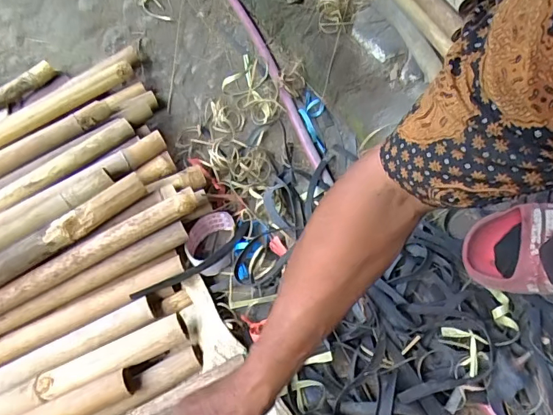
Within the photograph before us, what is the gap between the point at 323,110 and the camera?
0.82m

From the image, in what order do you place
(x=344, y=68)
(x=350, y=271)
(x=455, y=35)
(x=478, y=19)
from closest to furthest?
(x=478, y=19) < (x=350, y=271) < (x=455, y=35) < (x=344, y=68)

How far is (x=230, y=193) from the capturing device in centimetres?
74.6

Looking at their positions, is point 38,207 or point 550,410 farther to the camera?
point 38,207

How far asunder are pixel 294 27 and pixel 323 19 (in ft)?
0.21

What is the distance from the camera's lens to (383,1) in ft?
2.55

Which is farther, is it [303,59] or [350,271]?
[303,59]

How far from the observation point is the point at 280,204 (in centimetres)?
74.7

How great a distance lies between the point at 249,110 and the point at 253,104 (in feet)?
0.04

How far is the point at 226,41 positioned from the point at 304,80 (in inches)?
8.32

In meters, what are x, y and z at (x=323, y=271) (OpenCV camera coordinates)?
(0.042, 0.057, 0.412)

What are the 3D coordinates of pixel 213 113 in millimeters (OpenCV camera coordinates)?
(-114, -172, 825)

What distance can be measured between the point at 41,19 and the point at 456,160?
0.98 meters

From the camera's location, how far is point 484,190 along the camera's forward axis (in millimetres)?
296

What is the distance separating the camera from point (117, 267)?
64.7cm

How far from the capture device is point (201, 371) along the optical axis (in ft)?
2.06

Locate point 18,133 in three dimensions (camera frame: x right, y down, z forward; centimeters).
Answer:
(-43.9, -12.7, 79.7)

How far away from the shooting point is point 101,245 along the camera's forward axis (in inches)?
24.51

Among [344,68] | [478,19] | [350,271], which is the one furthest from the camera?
[344,68]

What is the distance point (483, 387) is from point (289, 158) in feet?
1.45

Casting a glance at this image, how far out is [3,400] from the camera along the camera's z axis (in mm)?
594

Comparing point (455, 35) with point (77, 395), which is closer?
point (77, 395)

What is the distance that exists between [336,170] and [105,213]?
14.60 inches
